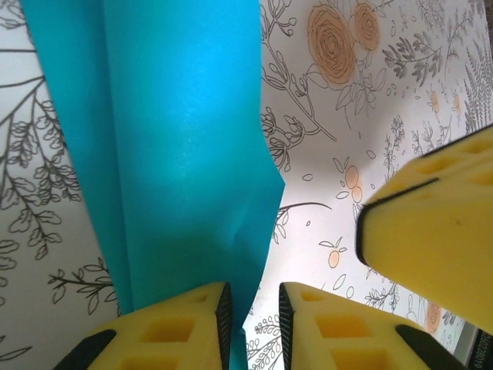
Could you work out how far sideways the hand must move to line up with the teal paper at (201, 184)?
Left by 1.5 cm.
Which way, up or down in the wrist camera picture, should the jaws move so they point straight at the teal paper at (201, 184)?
Up.
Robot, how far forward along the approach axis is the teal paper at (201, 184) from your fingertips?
0.6 cm.
